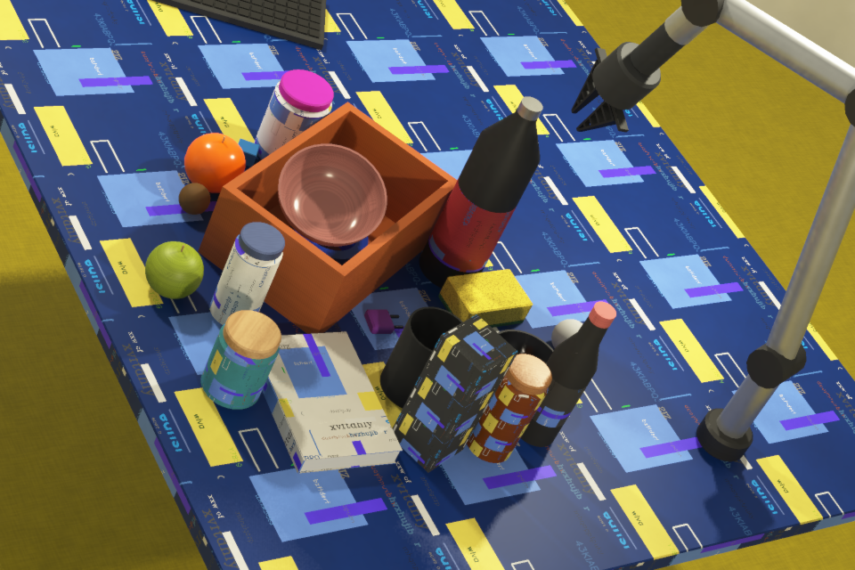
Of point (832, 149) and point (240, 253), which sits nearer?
point (240, 253)

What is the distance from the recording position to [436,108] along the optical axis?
2849mm

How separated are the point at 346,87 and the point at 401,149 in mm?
296

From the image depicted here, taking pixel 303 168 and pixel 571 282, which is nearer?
pixel 303 168

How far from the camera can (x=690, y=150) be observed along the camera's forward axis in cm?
433.4

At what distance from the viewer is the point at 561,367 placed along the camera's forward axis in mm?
2304

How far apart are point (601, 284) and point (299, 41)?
24.00 inches

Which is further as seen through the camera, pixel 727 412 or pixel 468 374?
pixel 727 412

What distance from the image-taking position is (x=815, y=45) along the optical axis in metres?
2.233

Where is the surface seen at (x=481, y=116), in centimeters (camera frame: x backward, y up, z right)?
(-287.6, 26.6, 8.5)

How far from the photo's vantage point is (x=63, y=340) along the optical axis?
10.500 feet

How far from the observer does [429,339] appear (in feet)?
7.813

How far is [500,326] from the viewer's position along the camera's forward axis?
2.533 metres

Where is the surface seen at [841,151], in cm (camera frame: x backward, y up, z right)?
(-223.6, 16.3, 50.6)

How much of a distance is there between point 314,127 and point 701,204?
728 mm

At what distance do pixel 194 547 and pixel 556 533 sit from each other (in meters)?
0.884

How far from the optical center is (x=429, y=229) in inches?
100.36
